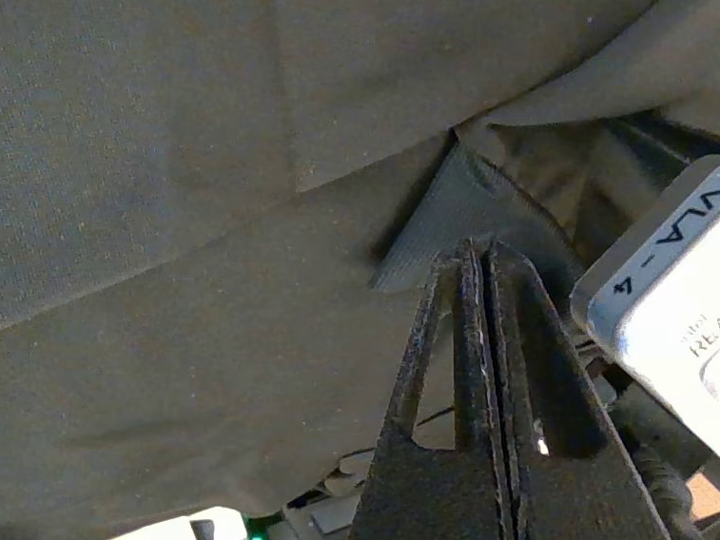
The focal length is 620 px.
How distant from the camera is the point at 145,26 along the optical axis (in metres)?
0.15

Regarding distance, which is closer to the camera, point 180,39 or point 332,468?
point 180,39

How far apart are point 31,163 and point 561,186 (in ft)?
0.50

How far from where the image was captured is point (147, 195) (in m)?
0.17

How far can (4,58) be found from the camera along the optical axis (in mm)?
152

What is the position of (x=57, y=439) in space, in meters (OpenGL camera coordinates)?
(-0.094, -0.054, -0.204)

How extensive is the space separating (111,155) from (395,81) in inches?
3.01

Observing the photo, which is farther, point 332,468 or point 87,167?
point 332,468

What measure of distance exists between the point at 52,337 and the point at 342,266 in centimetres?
8.5

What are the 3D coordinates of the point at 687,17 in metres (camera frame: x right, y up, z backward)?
(0.097, 0.075, -0.174)

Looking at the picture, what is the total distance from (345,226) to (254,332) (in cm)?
4.6

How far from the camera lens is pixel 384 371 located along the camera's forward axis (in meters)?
0.24

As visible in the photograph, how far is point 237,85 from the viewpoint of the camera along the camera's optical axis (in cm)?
16.6

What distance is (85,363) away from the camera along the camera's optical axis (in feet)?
0.63

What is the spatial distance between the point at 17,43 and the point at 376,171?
0.09 m

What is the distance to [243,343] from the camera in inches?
8.17

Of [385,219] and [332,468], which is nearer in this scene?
[385,219]

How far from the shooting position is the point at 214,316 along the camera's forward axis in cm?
19.7

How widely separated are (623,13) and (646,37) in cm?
1.0

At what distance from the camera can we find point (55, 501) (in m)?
0.22

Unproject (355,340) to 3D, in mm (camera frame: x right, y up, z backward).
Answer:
(-1, -26, -224)
